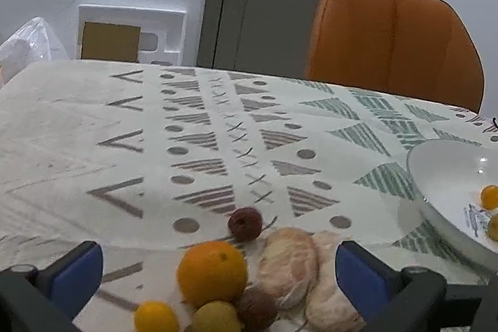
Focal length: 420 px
Question: If the small yellow fruit at (155, 319) were knocked straight sideways toward the farther of the photo's left and right edges, which edge would it head for, left or right?
A: right
B: left
Answer: A

Question: Of the two upright gridlines in a rule-of-thirds overlay, which one, left or right, is more distant from the white plate at (449, 171)?
A: right
B: left
Answer: B

Question: Which way should the white plate at (449, 171) slide to reach the farther side edge of the photo, right or left?
A: right
B: left
Answer: B

